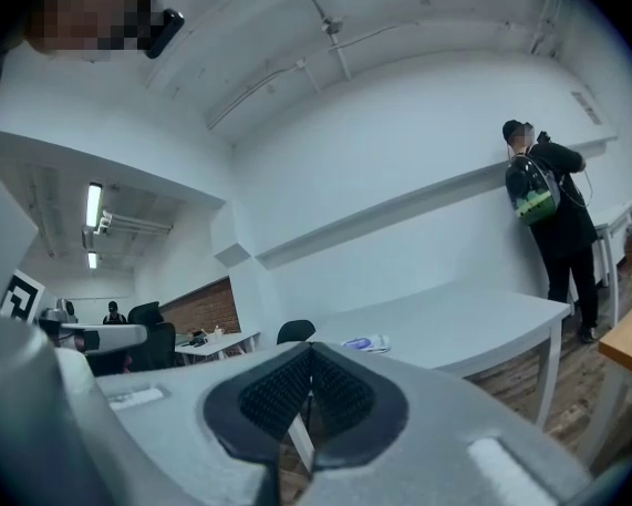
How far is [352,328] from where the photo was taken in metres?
0.82

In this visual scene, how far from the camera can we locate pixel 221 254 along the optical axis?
153.5 cm

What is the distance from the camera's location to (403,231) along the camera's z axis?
1207 millimetres

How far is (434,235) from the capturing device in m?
1.11

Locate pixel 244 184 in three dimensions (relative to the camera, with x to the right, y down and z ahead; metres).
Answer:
(-0.799, -0.770, 1.712)

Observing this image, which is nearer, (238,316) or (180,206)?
(238,316)

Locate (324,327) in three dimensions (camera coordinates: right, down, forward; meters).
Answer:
(0.057, 0.469, 1.000)

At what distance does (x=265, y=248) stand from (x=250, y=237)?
0.23 meters

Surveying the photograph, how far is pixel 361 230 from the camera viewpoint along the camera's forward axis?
4.378ft

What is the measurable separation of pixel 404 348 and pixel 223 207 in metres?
1.85

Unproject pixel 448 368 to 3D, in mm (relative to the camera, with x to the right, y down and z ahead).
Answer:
(318, 271, 285)

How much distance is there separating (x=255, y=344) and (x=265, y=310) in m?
0.38

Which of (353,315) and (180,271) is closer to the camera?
(353,315)

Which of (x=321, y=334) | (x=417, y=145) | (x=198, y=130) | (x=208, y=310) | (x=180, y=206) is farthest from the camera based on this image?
(x=180, y=206)

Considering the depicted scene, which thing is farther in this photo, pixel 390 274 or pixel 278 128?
pixel 278 128

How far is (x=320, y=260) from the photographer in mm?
1449

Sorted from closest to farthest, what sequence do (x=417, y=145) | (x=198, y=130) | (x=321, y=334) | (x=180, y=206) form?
(x=321, y=334) < (x=417, y=145) < (x=198, y=130) < (x=180, y=206)

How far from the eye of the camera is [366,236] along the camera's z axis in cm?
131.4

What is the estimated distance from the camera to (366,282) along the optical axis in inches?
50.60

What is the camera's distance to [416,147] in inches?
42.04

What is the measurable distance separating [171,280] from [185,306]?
527 mm

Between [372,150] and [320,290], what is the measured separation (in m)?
1.26

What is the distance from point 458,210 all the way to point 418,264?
531mm
